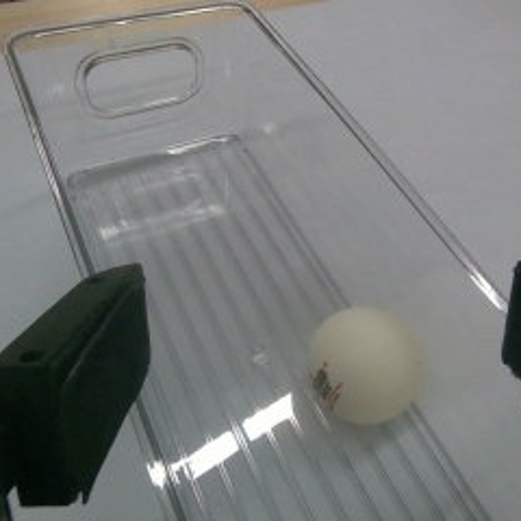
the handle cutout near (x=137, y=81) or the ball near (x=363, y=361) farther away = the handle cutout
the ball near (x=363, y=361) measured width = 3.6 cm
